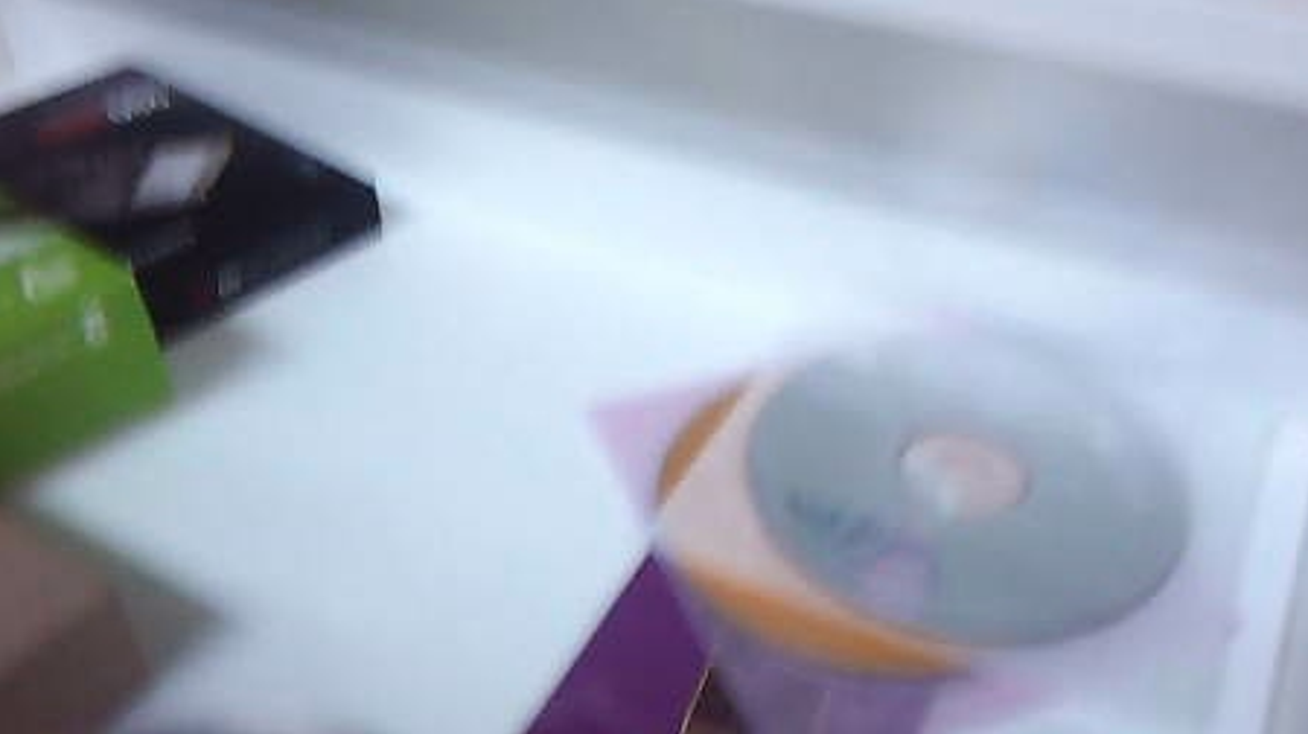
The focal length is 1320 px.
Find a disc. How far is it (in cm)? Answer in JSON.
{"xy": [965, 490], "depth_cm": 36.0}
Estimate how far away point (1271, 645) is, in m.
0.331
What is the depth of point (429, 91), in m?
0.456
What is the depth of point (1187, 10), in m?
0.253
